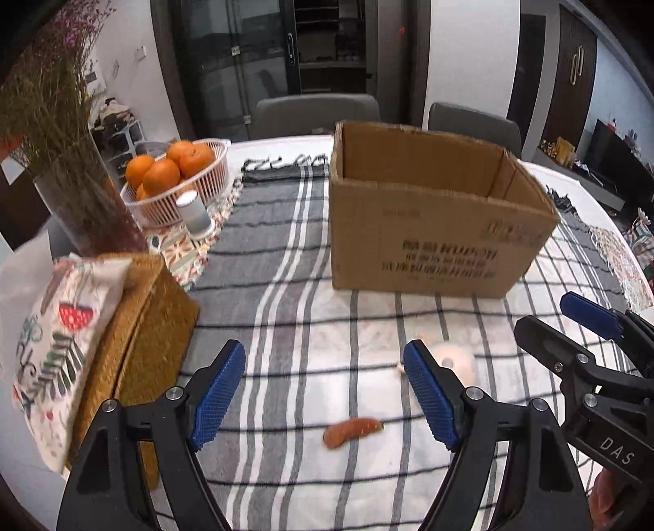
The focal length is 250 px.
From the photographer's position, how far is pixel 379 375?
0.235 meters

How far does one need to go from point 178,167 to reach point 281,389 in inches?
15.51

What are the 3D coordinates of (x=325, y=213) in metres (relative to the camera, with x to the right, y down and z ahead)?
(0.002, -0.101, 0.390)

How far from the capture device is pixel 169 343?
22.3 cm

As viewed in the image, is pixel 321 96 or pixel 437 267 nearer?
pixel 437 267

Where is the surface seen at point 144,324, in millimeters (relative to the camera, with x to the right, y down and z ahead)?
(-165, 43, 186)

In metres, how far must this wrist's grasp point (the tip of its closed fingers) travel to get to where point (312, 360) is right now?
0.129

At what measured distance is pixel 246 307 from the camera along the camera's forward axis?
11.42 inches

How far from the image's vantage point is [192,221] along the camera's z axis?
0.348m

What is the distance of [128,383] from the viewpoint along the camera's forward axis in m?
0.154

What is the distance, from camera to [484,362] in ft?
0.752

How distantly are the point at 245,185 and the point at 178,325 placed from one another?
323 mm

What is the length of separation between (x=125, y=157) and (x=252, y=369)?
1.821m

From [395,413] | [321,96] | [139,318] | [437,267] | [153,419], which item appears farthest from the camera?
[321,96]

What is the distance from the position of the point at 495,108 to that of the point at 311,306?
169.8cm

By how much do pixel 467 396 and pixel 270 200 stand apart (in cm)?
42.0

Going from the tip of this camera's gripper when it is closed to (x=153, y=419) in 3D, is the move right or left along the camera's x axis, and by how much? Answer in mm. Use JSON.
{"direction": "left", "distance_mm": 54}

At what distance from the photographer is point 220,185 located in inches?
17.19

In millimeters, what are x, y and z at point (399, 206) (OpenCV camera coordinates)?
(60, -57, 188)

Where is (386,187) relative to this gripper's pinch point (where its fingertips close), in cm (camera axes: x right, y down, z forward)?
(4.7, -10.2, 4.6)

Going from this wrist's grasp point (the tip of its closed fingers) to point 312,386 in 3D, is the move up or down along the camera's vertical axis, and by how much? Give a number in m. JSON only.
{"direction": "down", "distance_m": 0.073}

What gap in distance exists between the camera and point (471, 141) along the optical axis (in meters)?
0.247

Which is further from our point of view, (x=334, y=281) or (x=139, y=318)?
(x=334, y=281)

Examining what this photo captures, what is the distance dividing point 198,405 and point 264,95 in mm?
1676

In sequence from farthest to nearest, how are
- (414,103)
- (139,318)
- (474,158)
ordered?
(414,103)
(474,158)
(139,318)

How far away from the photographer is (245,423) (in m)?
0.208
